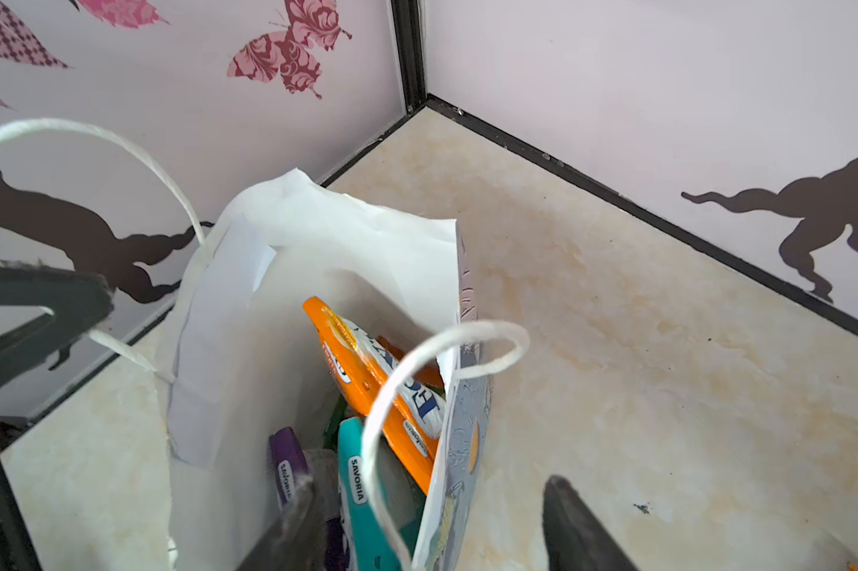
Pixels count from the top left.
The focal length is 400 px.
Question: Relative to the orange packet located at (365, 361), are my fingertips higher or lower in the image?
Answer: In the image, the fingertips appear lower than the orange packet located at (365, 361).

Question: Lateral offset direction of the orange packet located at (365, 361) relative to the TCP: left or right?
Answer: To center on the orange packet located at (365, 361), the arm must translate left.

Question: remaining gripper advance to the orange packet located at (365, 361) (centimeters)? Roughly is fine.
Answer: In the gripper's forward direction, the gap from the tips to the orange packet located at (365, 361) measures 13 centimeters.

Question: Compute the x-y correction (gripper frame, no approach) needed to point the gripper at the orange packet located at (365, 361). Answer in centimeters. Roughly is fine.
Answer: Aligning the claw with the orange packet located at (365, 361) in the gripper frame takes 4 centimeters to the left and 7 centimeters down.

